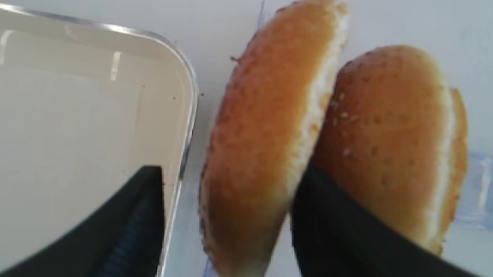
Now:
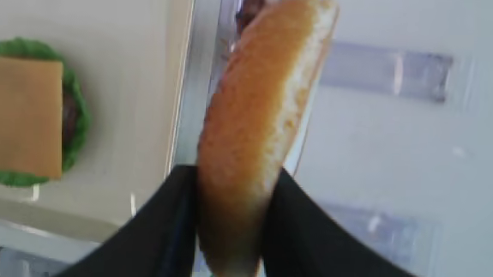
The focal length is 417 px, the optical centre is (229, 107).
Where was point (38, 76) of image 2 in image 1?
out of view
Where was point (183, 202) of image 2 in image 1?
on the gripper
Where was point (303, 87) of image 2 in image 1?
moved
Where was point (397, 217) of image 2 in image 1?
out of view
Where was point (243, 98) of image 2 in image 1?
moved
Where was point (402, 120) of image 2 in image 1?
out of view
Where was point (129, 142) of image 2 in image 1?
out of view
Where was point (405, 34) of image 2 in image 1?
out of view
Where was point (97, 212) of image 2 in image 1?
out of view
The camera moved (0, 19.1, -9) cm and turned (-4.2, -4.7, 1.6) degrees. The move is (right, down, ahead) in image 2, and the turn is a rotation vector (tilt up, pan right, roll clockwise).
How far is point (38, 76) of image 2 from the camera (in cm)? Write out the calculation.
In image 1: out of view, so can't triangulate
Depth by eye ≈ 29.5 cm
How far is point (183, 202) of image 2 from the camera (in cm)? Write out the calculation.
In image 1: it moves with the camera, so can't triangulate
Depth by eye ≈ 9.5 cm
